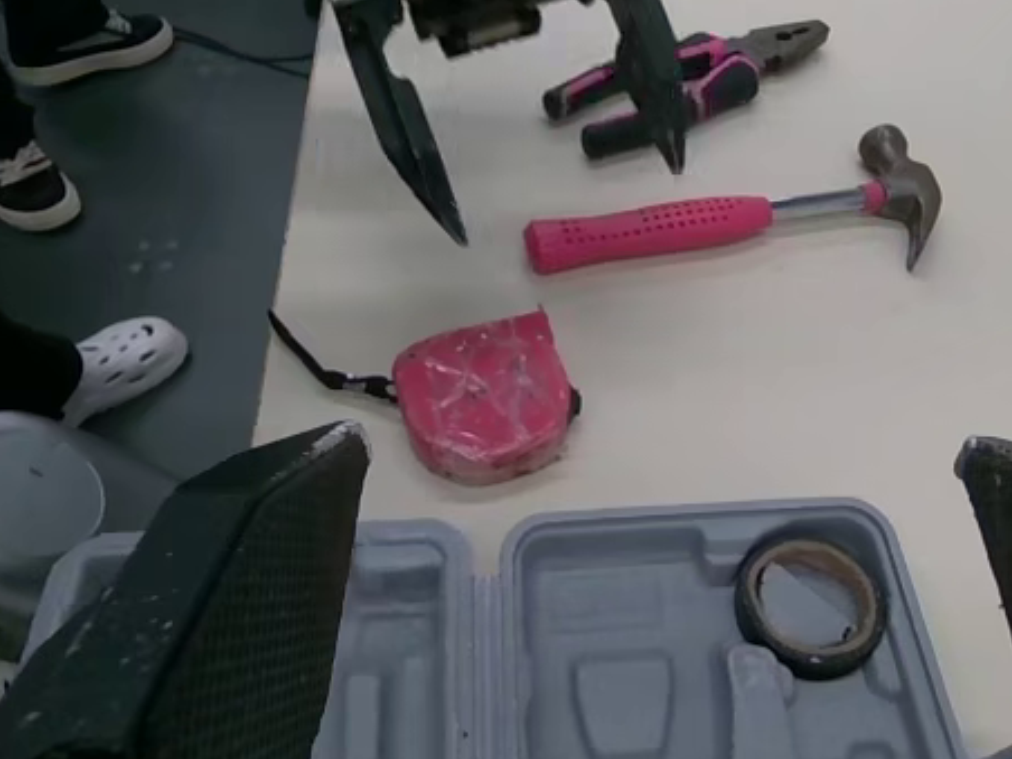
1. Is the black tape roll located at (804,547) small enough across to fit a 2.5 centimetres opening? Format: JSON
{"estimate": false}
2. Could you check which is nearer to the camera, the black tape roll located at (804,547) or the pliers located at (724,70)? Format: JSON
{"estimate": "black tape roll"}
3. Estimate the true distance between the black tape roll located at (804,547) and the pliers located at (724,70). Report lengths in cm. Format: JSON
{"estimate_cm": 24}
